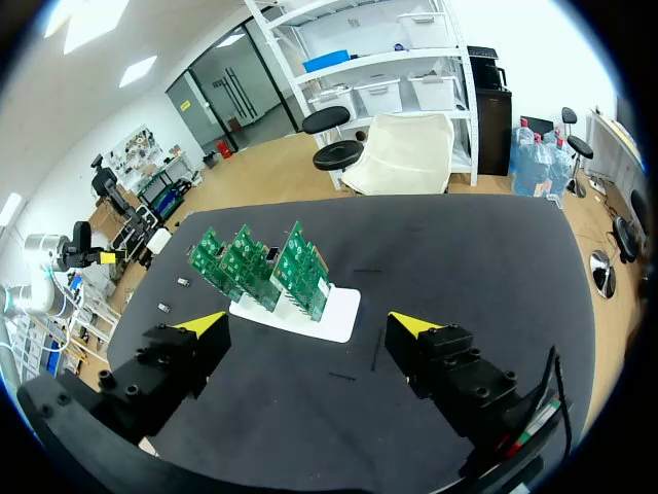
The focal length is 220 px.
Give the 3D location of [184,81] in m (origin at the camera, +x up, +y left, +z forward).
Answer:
(3.151, 2.603, 2.856)

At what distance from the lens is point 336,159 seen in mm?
1135

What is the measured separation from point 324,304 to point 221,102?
4.291m

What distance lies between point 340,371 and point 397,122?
120.9cm

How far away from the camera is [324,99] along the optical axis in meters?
1.186

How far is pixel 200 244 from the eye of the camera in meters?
0.274

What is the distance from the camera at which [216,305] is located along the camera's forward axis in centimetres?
39.2

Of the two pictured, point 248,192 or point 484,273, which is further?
point 248,192

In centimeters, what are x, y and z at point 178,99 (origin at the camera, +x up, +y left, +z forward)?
(295.6, 287.5, 315.8)

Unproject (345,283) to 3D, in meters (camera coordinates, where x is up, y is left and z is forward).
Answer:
(-0.066, -0.046, 0.322)

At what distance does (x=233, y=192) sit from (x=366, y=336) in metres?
2.730

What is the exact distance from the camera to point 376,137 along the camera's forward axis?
1113 millimetres

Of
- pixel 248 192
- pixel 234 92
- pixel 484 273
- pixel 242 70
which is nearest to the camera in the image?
pixel 484 273

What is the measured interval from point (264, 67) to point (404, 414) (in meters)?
3.816

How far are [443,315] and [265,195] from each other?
220.6 centimetres

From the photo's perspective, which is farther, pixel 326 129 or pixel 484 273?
pixel 326 129

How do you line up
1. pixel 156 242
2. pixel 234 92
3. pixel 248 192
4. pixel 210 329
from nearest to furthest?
pixel 210 329, pixel 156 242, pixel 248 192, pixel 234 92

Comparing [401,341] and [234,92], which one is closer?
[401,341]

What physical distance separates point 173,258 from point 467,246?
762mm

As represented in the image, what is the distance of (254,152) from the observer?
11.450ft

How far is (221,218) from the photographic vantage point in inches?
24.71

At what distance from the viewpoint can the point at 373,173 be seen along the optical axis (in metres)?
1.137

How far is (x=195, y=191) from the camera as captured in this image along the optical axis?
3426 mm
